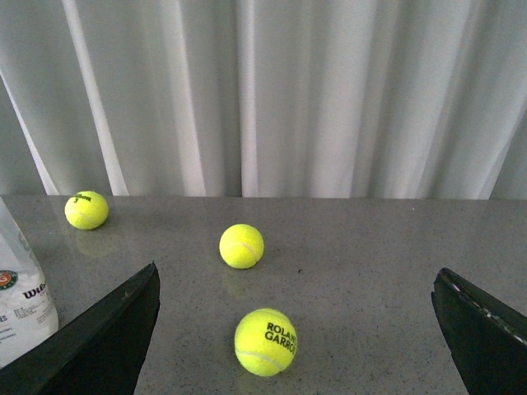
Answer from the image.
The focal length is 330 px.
Query: How much up-down offset separates the ball at (266, 341) from the TCP's approach line in the tool frame, in inches?
Result: 8.6 inches down.
Query: How far to go forward till I'm level with the ball at (266, 341), in inches?
Result: Roughly 5.5 inches.
Query: What lateral offset do the fingertips have to make up to be aligned with the ball at (266, 341), in inches?
Result: 0.2 inches to the left.
